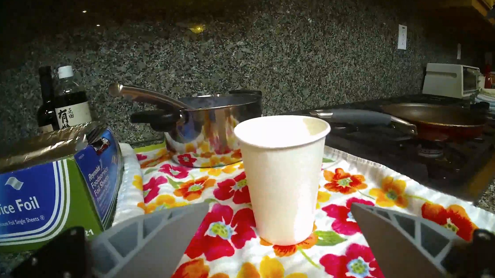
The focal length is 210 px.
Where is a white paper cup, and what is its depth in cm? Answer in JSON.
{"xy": [282, 147], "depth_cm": 14.6}
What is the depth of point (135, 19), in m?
0.440
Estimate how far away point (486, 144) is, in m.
0.333
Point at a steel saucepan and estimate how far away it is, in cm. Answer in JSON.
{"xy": [197, 130], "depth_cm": 33.7}
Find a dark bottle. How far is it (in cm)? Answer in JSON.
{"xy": [71, 101], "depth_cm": 34.0}
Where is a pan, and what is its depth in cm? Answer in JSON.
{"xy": [451, 118], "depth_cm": 43.6}
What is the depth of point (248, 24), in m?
0.578
